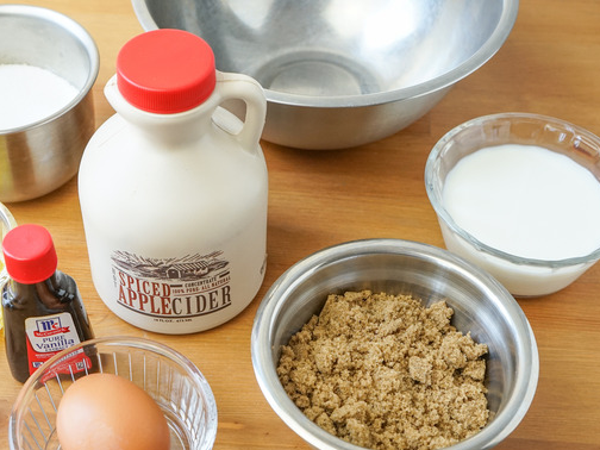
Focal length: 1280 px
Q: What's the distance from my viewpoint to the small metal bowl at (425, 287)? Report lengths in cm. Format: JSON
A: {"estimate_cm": 58.4}
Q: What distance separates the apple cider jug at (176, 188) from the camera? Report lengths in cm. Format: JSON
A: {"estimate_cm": 53.6}
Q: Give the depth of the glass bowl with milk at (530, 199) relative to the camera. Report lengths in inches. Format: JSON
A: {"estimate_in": 24.5}
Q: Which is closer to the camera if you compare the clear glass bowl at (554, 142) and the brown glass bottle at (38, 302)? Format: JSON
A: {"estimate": "brown glass bottle"}
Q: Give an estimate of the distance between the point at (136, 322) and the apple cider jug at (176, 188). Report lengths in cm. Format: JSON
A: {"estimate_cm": 8.2}
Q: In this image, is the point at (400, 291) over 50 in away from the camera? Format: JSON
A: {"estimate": false}
